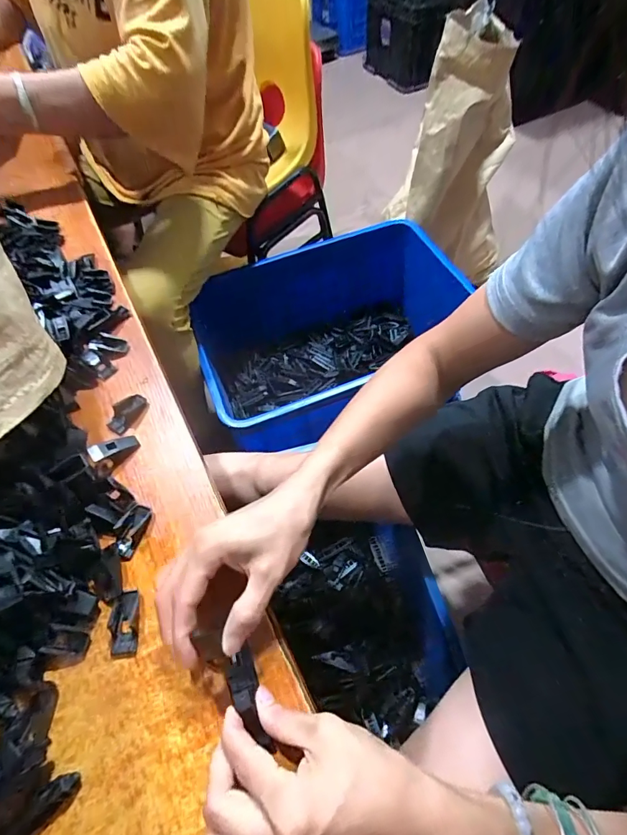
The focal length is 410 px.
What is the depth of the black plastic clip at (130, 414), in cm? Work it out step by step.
Endpoints: (141, 395), (109, 430)
Actual size ≈ 4.6 cm
Size in the image = √((141 - 109)² + (430 - 395)²) = 47 px
Distance from the camera = focal length × actual size / size in the image = 410 × 4.6 / 47 = 40.1 cm
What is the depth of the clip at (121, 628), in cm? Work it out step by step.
Endpoints: (123, 591), (123, 658)
Actual size ≈ 4.9 cm
Size in the image = 658 - 591 = 67 px
Distance from the camera = focal length × actual size / size in the image = 410 × 4.9 / 67 = 30.0 cm
